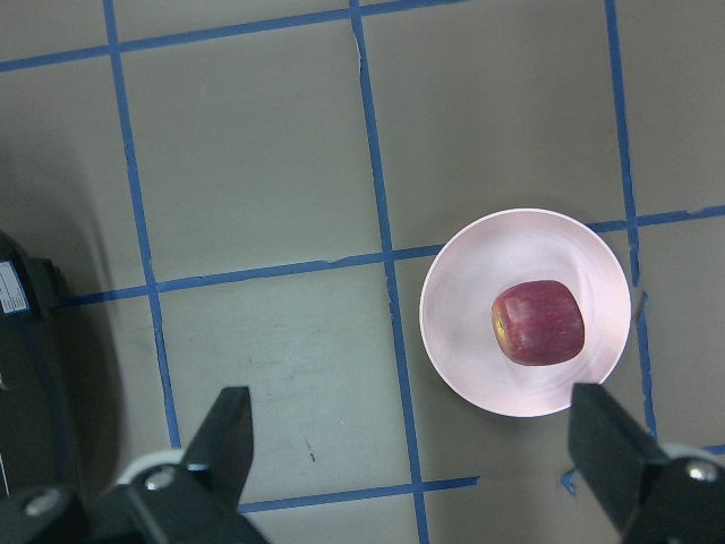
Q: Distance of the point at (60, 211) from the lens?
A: About 52.5 centimeters.
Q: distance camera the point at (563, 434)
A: About 53.0 centimeters.
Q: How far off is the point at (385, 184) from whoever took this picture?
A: About 51.8 centimeters.
